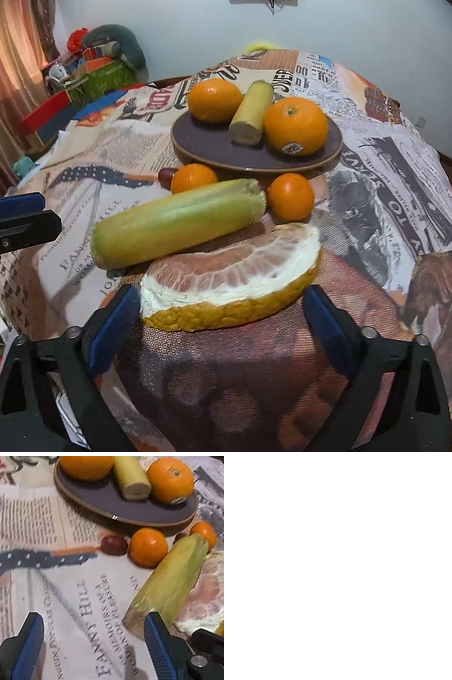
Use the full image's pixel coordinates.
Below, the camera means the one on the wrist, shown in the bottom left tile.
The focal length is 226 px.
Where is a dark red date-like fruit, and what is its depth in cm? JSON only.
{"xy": [113, 545], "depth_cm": 21.1}
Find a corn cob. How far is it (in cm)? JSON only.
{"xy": [171, 577], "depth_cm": 16.7}
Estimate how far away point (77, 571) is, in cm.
19.5
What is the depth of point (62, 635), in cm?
15.3
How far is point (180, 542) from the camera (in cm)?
20.1
